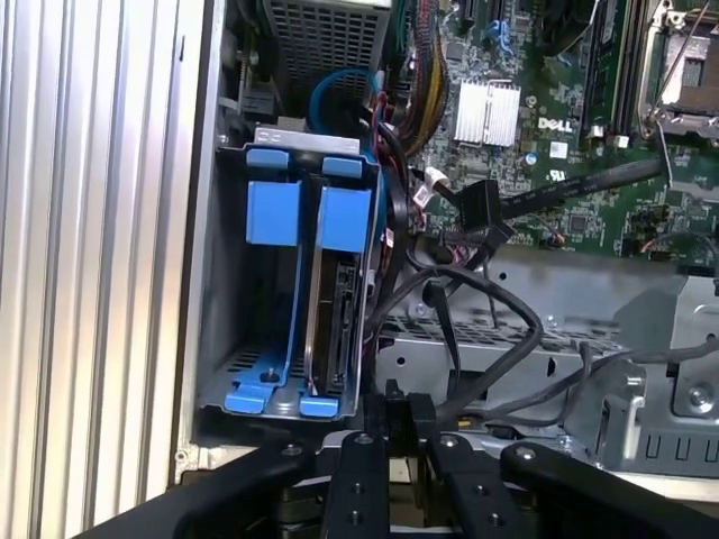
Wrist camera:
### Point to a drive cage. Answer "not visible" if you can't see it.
(219, 281)

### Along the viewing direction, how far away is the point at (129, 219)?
Roughly 33.4 cm from the viewpoint.

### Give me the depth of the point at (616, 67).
It's about 29.8 cm away.

